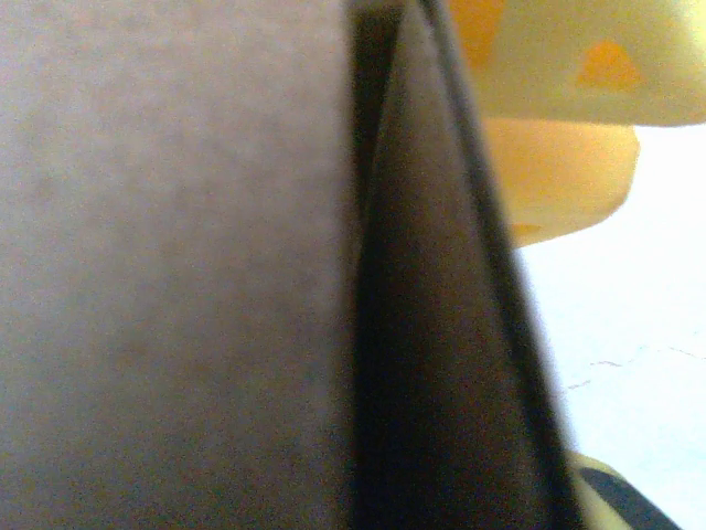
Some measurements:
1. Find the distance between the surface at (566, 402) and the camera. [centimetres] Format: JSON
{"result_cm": 16.2}
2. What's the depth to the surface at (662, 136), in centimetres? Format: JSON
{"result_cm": 23.1}
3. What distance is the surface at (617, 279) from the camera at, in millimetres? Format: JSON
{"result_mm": 188}
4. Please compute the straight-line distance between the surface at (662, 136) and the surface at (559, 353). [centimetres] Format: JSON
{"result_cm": 14.7}
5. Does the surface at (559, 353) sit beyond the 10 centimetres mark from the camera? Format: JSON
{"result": true}
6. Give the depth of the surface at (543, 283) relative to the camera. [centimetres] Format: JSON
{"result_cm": 18.9}
